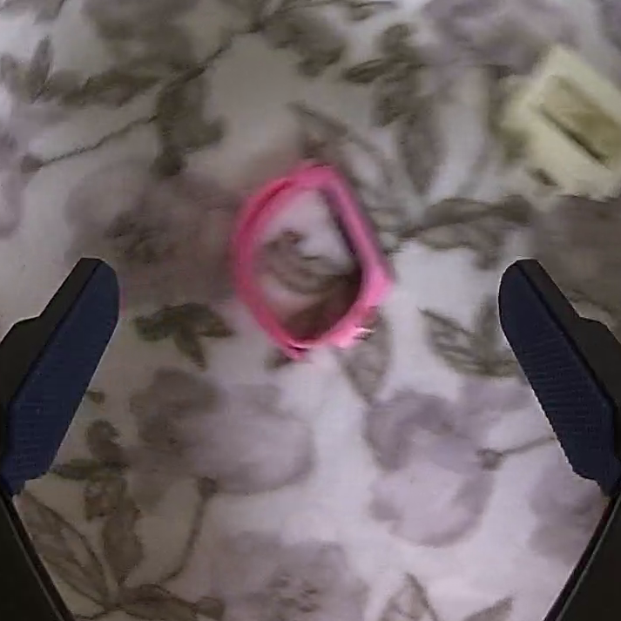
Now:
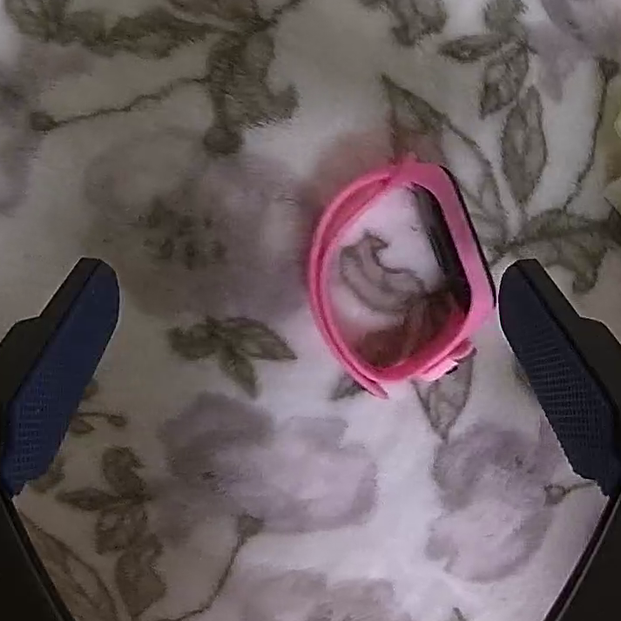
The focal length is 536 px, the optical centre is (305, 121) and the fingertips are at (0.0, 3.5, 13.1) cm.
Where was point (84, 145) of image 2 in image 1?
[65, 177]
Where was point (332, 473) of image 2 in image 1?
[273, 436]
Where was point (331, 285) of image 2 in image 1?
[258, 273]
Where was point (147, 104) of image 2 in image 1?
[111, 142]
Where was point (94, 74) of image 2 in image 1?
[71, 122]
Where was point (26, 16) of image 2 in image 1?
[17, 82]
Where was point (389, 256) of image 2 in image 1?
[306, 247]
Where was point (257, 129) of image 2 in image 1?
[195, 153]
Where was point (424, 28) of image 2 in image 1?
[327, 60]
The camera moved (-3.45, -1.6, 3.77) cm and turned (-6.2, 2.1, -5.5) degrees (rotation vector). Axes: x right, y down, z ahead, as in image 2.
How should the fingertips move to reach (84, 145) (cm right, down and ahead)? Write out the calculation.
In image 1: (65, 177)
Lens distortion: noticeable, but triangulation still works here
With the camera's turn undone = (65, 177) rotated by (6.2, -2.1, 5.5) degrees = (40, 95)
Shift in y = 95 - 145 = -50 px
Pixels from centre = 95 - 121 = -26 px
Depth = (focal length * move down - pixels from centre * move ahead) / shift = (536 * (-1.6) - (-26) * 3.77) / (-50) = (-857.6 - (-98.02)) / (-50) = -759.58 / (-50) = 15.2 cm
Right of the camera ~ -6.6 cm
Down from the camera ~ 0.7 cm
Offset = (right, down, depth) - fingertips = (-6.6, 0.7, 15.2) - (0.0, 3.5, 13.1) = (-6.6, -2.8, 2.1) cm
Between the fingers? no
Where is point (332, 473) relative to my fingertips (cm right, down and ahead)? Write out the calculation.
In image 1: (273, 436)
Lens distortion: too large to triangulate
Depth ~ 13.6 cm
Right of the camera ~ 0.8 cm
Down from the camera ~ 10.6 cm
Offset = (right, down, depth) - fingertips = (0.8, 10.6, 13.6) - (0.0, 3.5, 13.1) = (0.8, 7.1, 0.5) cm
Between the fingers? no
